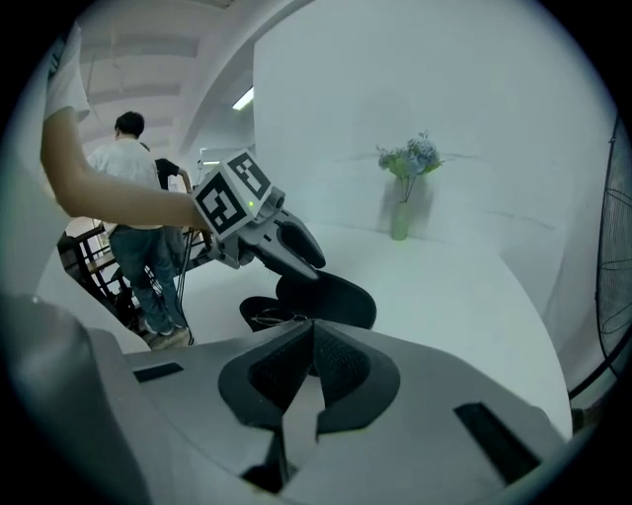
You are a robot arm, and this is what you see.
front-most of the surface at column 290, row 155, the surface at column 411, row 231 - The surface at column 411, row 231
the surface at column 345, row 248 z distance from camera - 441 millimetres
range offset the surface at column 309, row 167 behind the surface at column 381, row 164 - 276 millimetres
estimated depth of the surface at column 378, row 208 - 521 millimetres
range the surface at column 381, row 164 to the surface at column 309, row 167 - 377 millimetres
